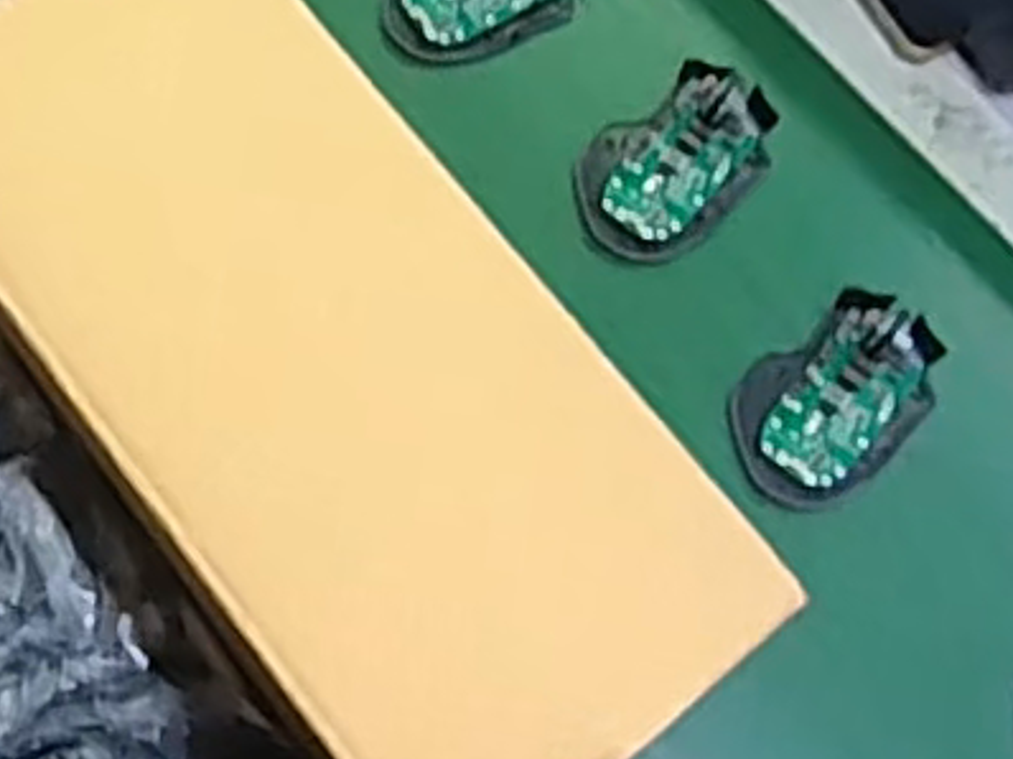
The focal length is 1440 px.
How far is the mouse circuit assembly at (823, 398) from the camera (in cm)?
69.2
